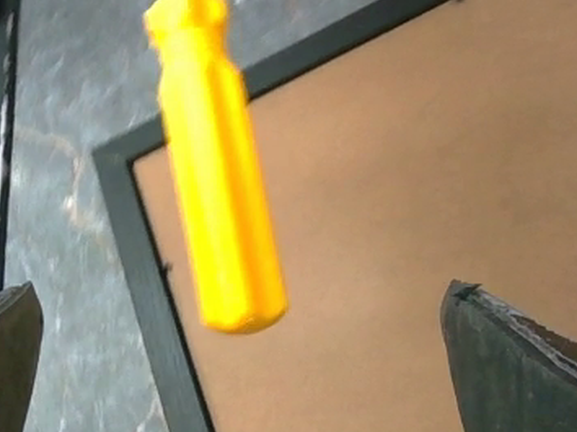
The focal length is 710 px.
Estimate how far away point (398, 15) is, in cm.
36.4
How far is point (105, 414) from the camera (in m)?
0.358
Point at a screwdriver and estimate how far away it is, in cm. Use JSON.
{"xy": [202, 95], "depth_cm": 13.4}
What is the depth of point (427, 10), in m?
0.362
